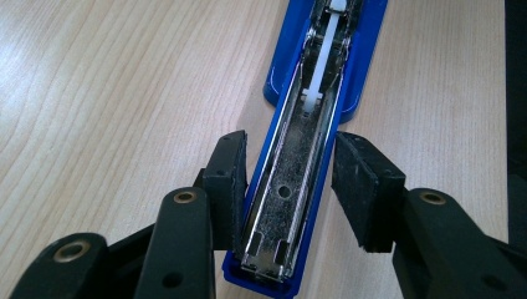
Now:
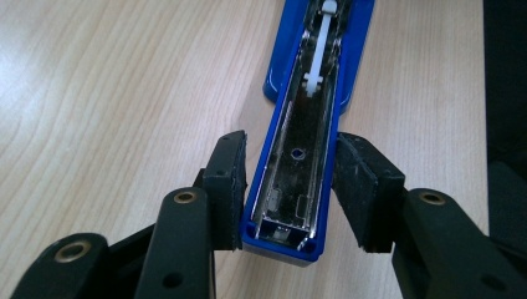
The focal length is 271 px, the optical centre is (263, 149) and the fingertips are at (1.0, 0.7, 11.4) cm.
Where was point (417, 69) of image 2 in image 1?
[432, 73]
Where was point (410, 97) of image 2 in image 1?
[424, 104]
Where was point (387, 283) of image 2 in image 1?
out of view
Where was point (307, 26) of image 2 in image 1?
[314, 23]
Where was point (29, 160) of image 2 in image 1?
[5, 162]
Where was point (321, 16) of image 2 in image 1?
[328, 14]
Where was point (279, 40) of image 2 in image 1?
[281, 39]
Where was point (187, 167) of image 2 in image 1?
[178, 175]
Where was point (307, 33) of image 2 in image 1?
[313, 30]
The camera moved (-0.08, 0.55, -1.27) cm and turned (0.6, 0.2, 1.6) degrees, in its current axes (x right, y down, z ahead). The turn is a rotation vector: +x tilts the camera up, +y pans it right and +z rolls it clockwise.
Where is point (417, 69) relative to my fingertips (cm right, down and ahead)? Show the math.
Match in image 1: (432, 73)
Lens distortion: small
Corrected for the turn = (432, 73) rotated by (-0.6, -0.2, -1.6) degrees = (428, 72)
Disparity in x = 428 − 417 = 11 px
Pixels from centre = 428 − 263 = 165 px
Depth = (focal length × move right − pixels from centre × move ahead) / disparity = (271 × (-0.08) − 165 × (-1.27)) / 11 = (-21.68 − (-209.55)) / 11 = 187.87 / 11 = 17.1 cm
Right of the camera = (x − centre x) × depth / focal length = (417 − 263) × 17.1 / 271 = 9.7 cm
Down from the camera = (y − centre y) × depth / focal length = (69 − 149) × 17.1 / 271 = -5.0 cm
From the fingertips = (right, down, depth) − fingertips = (9.7, -5.0, 17.1) − (1.0, 0.7, 11.4) = (8.7, -5.7, 5.7) cm
Between the fingers? no
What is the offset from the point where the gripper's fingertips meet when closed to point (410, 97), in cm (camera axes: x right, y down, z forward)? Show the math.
Match in image 1: (424, 104)
Lens distortion: small
Corrected for the turn = (424, 104) rotated by (-0.6, -0.2, -1.6) degrees = (421, 103)
Disparity in x = 421 − 410 = 11 px
Pixels from centre = 421 − 263 = 158 px
Depth = (focal length × move right − pixels from centre × move ahead) / disparity = (271 × (-0.08) − 158 × (-1.27)) / 11 = (-21.68 − (-200.66)) / 11 = 178.98 / 11 = 16.3 cm
Right of the camera = (x − centre x) × depth / focal length = (410 − 263) × 16.3 / 271 = 8.8 cm
Down from the camera = (y − centre y) × depth / focal length = (97 − 149) × 16.3 / 271 = -3.1 cm
From the fingertips = (right, down, depth) − fingertips = (8.8, -3.1, 16.3) − (1.0, 0.7, 11.4) = (7.8, -3.8, 4.9) cm
Between the fingers? no
